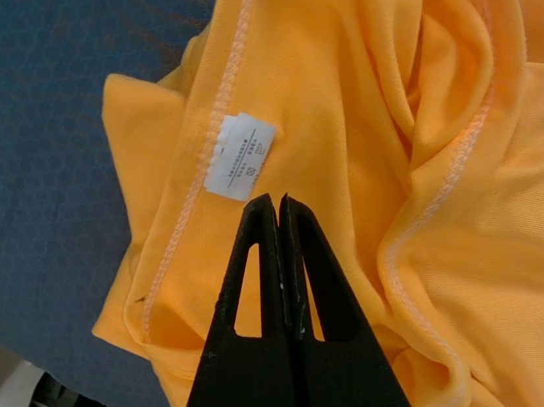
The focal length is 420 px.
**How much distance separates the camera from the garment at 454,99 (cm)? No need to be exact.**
14 centimetres

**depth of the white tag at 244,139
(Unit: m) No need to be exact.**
0.15 metres

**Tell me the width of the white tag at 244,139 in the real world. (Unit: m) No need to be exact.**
0.02 metres

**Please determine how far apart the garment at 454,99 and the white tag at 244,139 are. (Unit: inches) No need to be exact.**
3 inches

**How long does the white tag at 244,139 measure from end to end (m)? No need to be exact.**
0.03 metres

